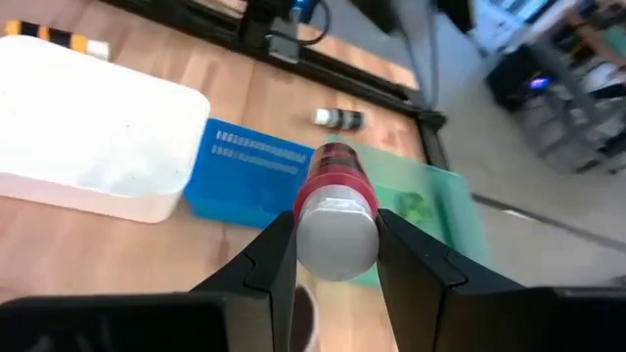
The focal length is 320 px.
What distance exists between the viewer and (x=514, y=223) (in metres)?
2.156

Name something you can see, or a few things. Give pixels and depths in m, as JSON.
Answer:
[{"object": "small paint bottle", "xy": [336, 211], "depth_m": 0.096}]

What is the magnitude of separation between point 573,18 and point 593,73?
59.0 cm

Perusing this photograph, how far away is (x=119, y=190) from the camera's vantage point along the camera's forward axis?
33.9 centimetres

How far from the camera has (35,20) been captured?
41.4 cm

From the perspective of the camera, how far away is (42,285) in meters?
0.271

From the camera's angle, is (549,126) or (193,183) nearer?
(193,183)

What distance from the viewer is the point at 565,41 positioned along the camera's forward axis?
3.062m

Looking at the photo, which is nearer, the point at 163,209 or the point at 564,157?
the point at 163,209

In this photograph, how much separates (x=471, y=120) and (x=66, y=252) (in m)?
2.983

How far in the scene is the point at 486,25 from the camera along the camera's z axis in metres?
3.966

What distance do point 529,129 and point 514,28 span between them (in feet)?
5.070

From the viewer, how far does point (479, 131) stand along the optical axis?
269.1 centimetres

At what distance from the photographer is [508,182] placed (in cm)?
242.7

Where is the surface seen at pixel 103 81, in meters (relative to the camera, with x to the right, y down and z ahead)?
(-0.224, -0.099, 0.340)

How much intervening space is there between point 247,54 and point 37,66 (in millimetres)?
306

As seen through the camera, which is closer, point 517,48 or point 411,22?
point 517,48

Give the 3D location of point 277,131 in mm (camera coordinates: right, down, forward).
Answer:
(-52, -65, 490)
